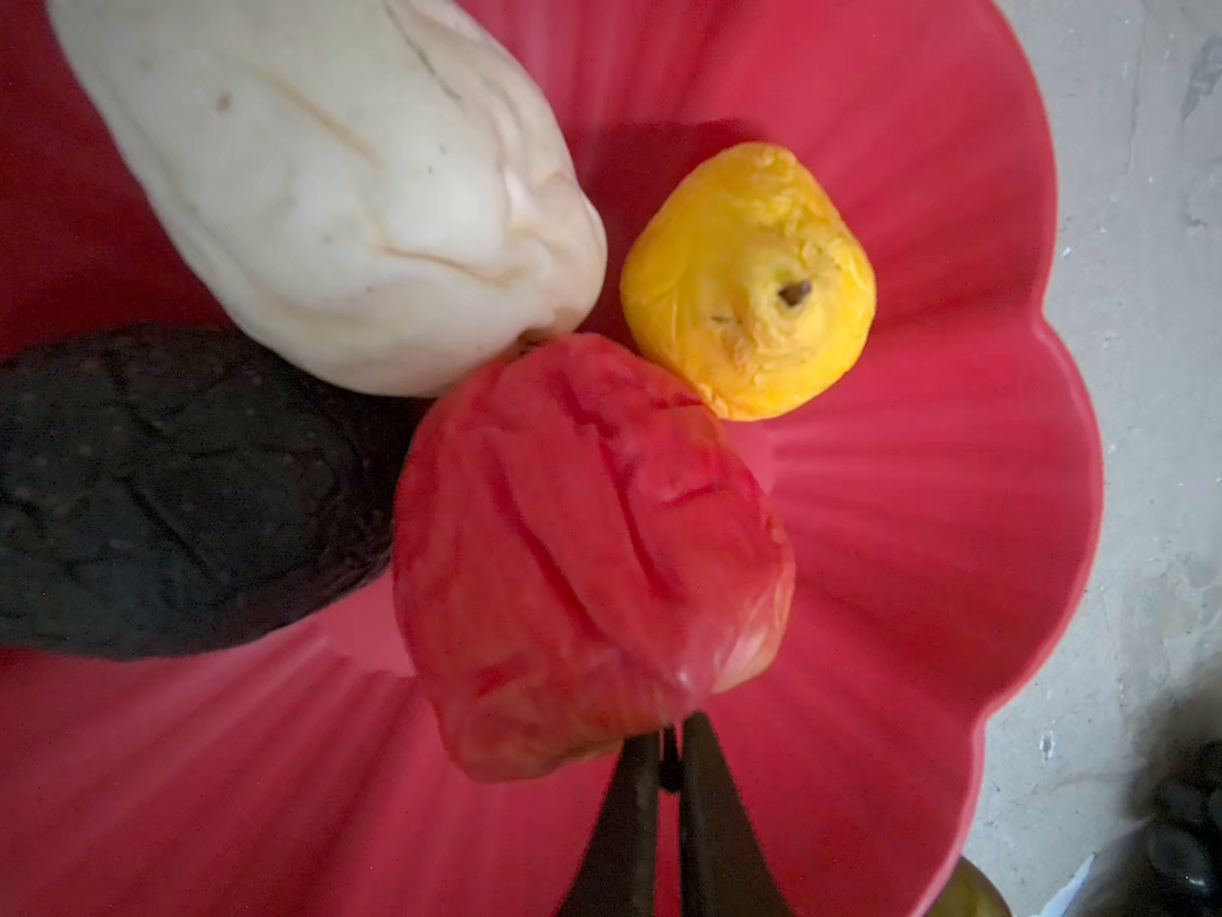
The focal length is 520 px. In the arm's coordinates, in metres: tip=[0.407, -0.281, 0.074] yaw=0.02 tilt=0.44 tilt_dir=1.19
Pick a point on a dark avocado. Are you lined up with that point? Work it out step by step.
Dark avocado: pixel (137, 491)
Going straight down, the gripper lands at: (626, 626)
Gap right in the image ≈ -0.081 m
Gap up in the image ≈ 0.047 m
Image right, in the arm's axes = (cos(yaw), sin(yaw)) = (cos(0.02), sin(0.02)) = (1.000, 0.020)
Image up, in the arm's axes = (-sin(yaw), cos(yaw)) = (-0.020, 1.000)
Move = gap right × image right + gap up × image up = -0.081 × (1.000, 0.020) + 0.047 × (-0.020, 1.000) = (-0.082, 0.045) m
Goal = tip + move = (0.407, -0.281) + (-0.082, 0.045) = (0.325, -0.236) m
Distance to move = √((-0.082)² + 0.045²) = 0.094 m
Lined up (within 0.02 m)? 0.094 ≥ 0.02, so no
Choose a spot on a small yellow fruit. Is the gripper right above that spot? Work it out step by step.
Small yellow fruit: pixel (748, 277)
Going straight down, the gripper lands at: (626, 626)
Gap right in the image ≈ 0.016 m
Gap up in the image ≈ 0.081 m
Image right, in the arm's axes = (cos(yaw), sin(yaw)) = (cos(0.02), sin(0.02)) = (1.000, 0.020)
Image up, in the arm's axes = (-sin(yaw), cos(yaw)) = (-0.020, 1.000)
Move = gap right × image right + gap up × image up = 0.016 × (1.000, 0.020) + 0.081 × (-0.020, 1.000) = (0.014, 0.081) m
Goal = tip + move = (0.407, -0.281) + (0.014, 0.081) = (0.421, -0.200) m
Distance to move = √(0.014² + 0.081²) = 0.082 m
Lined up (within 0.02 m)? 0.082 ≥ 0.02, so no
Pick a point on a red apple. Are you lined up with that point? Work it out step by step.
Red apple: pixel (588, 547)
Going straight down, the gripper lands at: (626, 626)
Gap right in the image ≈ -0.014 m
Gap up in the image ≈ 0.038 m
Image right, in the arm's axes = (cos(yaw), sin(yaw)) = (cos(0.02), sin(0.02)) = (1.000, 0.020)
Image up, in the arm's axes = (-sin(yaw), cos(yaw)) = (-0.020, 1.000)
Move = gap right × image right + gap up × image up = -0.014 × (1.000, 0.020) + 0.038 × (-0.020, 1.000) = (-0.015, 0.038) m
Goal = tip + move = (0.407, -0.281) + (-0.015, 0.038) = (0.392, -0.243) m
Distance to move = √((-0.015)² + 0.038²) = 0.041 m
Lined up (within 0.02 m)? 0.041 ≥ 0.02, so no
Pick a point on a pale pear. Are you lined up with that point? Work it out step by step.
Pale pear: pixel (336, 182)
Going straight down, the gripper lands at: (626, 626)
Gap right in the image ≈ -0.047 m
Gap up in the image ≈ 0.086 m
Image right, in the arm's axes = (cos(yaw), sin(yaw)) = (cos(0.02), sin(0.02)) = (1.000, 0.020)
Image up, in the arm's axes = (-sin(yaw), cos(yaw)) = (-0.020, 1.000)
Move = gap right × image right + gap up × image up = -0.047 × (1.000, 0.020) + 0.086 × (-0.020, 1.000) = (-0.049, 0.085) m
Goal = tip + move = (0.407, -0.281) + (-0.049, 0.085) = (0.358, -0.196) m
Distance to move = √((-0.049)² + 0.085²) = 0.098 m
Lined up (within 0.02 m)? 0.098 ≥ 0.02, so no
